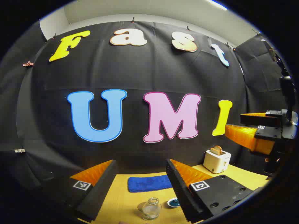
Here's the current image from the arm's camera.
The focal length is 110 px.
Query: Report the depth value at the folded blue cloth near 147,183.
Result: Approximately 533 mm.
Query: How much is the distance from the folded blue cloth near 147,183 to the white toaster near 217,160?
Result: Approximately 507 mm.
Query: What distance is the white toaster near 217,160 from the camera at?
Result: Approximately 540 mm.
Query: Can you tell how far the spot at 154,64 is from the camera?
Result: Approximately 552 mm.
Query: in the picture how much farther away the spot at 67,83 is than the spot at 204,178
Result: Approximately 384 mm.
